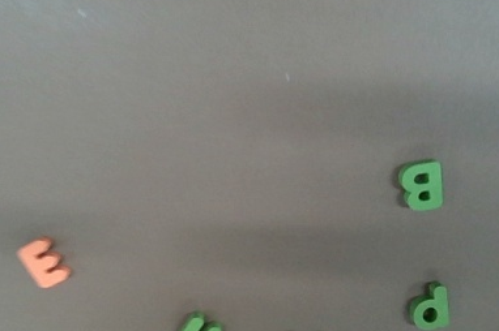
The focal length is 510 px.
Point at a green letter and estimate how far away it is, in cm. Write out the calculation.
Position in the image: (421, 179)
Endpoints: (419, 162), (423, 210)
Size in pixels = sqrt((423 - 419)^2 + (210 - 162)^2) = 48 px
Physical size ≈ 3.2 cm
Distance from the camera = focal length * physical size / size in pixels = 510 * 3.2 / 48 = 34.0 cm
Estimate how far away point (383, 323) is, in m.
0.36
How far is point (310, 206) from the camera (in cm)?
33.1
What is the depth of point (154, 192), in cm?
32.7
